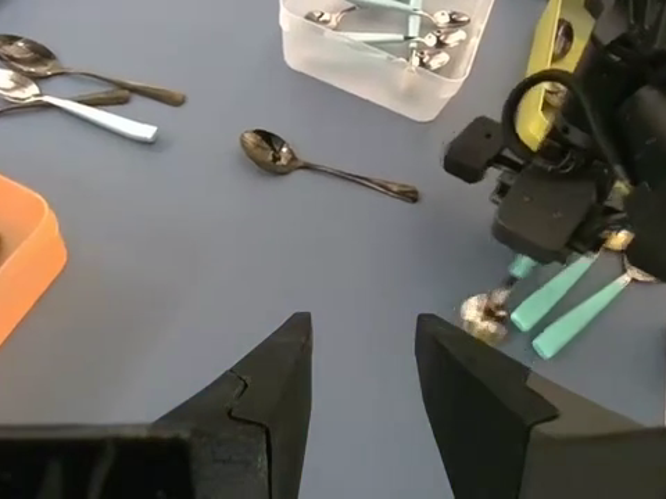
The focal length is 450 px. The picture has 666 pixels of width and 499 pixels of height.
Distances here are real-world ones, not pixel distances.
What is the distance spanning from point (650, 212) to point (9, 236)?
423 millimetres

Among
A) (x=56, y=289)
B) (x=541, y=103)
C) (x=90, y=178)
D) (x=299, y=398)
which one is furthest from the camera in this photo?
(x=541, y=103)

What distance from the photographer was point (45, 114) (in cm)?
39.3

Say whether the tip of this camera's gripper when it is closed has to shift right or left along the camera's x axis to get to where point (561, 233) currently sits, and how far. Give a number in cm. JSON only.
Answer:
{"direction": "right", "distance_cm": 13.5}

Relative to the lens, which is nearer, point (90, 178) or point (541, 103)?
point (90, 178)

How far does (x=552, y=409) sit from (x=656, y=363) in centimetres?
42.2

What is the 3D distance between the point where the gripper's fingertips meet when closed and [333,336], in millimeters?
251

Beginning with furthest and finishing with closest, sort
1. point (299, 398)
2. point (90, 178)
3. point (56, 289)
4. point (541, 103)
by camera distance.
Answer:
1. point (541, 103)
2. point (90, 178)
3. point (56, 289)
4. point (299, 398)

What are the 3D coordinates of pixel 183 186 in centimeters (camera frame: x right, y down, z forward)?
(-12.9, -5.4, 38.7)

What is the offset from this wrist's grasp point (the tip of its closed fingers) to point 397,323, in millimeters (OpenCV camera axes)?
(44, 41, 258)

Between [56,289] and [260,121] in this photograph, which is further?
[260,121]

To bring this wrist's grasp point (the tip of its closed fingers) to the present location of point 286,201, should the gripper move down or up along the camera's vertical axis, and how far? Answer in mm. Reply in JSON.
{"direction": "up", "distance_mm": 62}

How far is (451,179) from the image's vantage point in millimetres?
437

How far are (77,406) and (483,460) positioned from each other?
318 millimetres

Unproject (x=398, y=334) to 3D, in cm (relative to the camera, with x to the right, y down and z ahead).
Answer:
(5.3, 6.9, 36.4)

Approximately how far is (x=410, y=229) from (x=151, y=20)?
0.340m

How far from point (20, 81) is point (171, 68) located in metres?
0.131

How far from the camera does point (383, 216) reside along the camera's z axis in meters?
0.406

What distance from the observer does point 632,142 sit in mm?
228

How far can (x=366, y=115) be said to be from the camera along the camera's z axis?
0.452 meters

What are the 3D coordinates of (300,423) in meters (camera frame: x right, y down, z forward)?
(-0.006, 0.032, 0.083)

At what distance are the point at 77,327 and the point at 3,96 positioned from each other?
226mm

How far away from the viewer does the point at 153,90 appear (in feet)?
1.381

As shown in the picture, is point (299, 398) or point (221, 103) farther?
point (221, 103)

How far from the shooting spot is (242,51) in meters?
0.460

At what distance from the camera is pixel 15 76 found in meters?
0.394

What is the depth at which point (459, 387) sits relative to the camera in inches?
3.13
